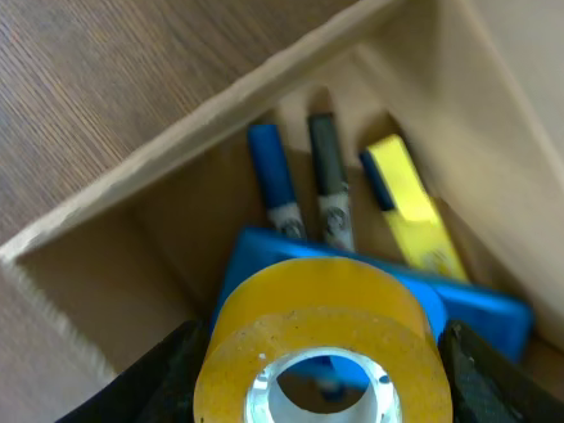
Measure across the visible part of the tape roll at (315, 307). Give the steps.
True span ≈ 4.2 cm
Edges: (211, 340), (433, 340)
Span in the image = 433 - 211 = 222 px
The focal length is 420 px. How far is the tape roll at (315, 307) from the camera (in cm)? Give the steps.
Depth = focal length × true span / span in the image = 420 × 4.2 / 222 = 7.9 cm
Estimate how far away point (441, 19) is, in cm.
12.5
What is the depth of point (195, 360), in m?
0.083
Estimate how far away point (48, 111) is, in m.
0.188
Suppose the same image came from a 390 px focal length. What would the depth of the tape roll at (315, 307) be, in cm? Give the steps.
Depth = focal length × true span / span in the image = 390 × 4.2 / 222 = 7.4 cm
